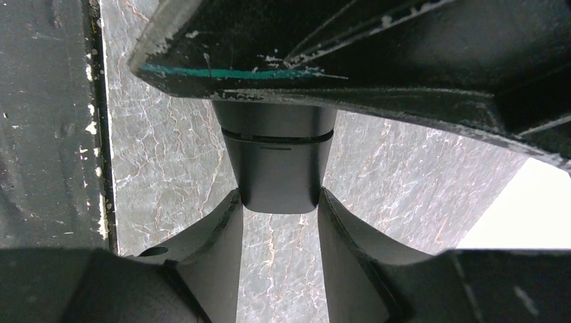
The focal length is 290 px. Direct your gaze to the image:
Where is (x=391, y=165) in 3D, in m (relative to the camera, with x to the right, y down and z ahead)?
(0.128, 0.005, 0.347)

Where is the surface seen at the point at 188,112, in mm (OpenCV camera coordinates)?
(-64, -33, 193)

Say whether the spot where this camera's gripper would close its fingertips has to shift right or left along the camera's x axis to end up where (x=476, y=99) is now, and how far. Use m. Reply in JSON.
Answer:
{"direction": "right", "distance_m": 0.042}

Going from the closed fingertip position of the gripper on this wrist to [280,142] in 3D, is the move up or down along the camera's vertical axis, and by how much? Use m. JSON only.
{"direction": "up", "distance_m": 0.024}

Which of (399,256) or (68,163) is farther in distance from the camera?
(68,163)

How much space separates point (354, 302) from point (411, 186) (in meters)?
0.373

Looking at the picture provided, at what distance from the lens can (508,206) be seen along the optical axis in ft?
2.045

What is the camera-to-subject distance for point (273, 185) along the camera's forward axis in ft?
0.395

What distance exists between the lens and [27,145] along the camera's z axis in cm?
15.9

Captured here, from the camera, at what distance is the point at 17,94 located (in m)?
0.145

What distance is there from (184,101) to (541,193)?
0.703 metres

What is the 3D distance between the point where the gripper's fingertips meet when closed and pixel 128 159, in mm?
112

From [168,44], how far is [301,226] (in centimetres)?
29.6

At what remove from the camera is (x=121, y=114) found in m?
0.174

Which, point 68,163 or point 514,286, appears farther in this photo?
point 68,163

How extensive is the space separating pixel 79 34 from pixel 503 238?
79.9 cm

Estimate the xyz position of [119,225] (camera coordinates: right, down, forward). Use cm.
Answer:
(-12.4, 4.8, 21.8)

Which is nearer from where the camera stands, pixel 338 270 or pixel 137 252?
pixel 338 270

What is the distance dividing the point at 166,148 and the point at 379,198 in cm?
27.9

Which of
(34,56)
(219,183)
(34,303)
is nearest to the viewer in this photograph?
(34,303)

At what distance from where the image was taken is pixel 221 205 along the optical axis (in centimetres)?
11.9

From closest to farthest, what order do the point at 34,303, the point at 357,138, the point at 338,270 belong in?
the point at 34,303 < the point at 338,270 < the point at 357,138

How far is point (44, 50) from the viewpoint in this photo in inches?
5.51

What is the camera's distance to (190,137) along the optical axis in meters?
0.204

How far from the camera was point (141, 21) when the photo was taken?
15.2 centimetres

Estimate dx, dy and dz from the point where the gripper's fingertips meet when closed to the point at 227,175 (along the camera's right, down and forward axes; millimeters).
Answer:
(-45, -6, 90)

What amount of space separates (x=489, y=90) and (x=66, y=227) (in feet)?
0.800
